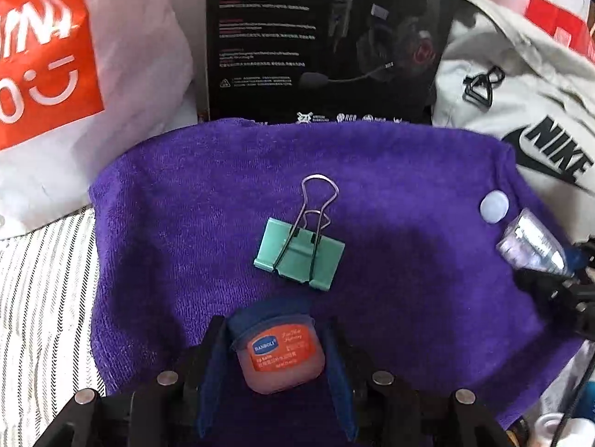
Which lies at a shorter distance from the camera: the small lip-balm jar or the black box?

The small lip-balm jar

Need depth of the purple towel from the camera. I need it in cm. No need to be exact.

15 centimeters

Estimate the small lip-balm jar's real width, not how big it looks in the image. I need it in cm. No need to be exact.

3 centimeters

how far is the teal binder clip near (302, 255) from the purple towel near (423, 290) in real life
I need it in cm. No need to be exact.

8 centimeters

